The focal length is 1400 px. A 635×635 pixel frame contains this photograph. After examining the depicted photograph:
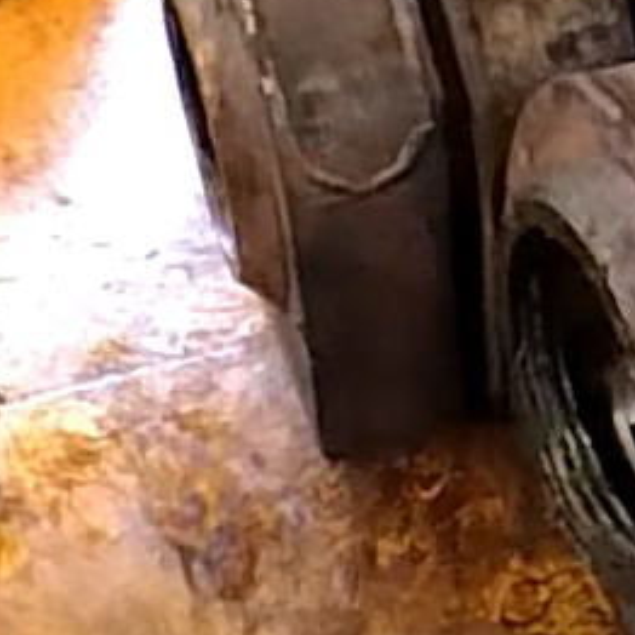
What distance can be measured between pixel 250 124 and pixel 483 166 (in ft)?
0.426

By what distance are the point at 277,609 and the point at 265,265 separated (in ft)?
0.657

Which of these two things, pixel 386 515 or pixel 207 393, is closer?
pixel 386 515

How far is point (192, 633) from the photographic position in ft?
2.613

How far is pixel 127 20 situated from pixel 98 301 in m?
0.361

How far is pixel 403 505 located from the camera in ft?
2.798

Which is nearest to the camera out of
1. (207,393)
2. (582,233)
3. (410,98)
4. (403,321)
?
(582,233)

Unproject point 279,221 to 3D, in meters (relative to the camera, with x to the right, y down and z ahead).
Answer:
(-0.020, -0.052, 0.773)

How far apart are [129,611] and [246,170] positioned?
26.3 centimetres

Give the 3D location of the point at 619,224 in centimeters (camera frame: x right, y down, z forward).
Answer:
(12.6, -3.9, 58.7)

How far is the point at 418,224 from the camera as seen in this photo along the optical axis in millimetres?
784

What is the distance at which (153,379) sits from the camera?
0.966 m

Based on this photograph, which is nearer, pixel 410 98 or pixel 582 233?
pixel 582 233

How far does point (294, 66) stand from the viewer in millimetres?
746

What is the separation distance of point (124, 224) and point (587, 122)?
532 millimetres

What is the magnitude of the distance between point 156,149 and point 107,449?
0.340 meters

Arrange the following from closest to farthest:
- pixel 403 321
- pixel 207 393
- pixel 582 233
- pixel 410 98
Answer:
pixel 582 233, pixel 410 98, pixel 403 321, pixel 207 393

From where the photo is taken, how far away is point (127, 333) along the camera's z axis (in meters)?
1.010

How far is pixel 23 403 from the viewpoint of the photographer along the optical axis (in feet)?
3.145

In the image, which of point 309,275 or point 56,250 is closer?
point 309,275

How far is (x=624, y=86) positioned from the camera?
0.638 metres

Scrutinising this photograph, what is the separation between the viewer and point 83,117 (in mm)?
1236

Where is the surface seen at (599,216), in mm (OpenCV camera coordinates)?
(121, -43, 599)
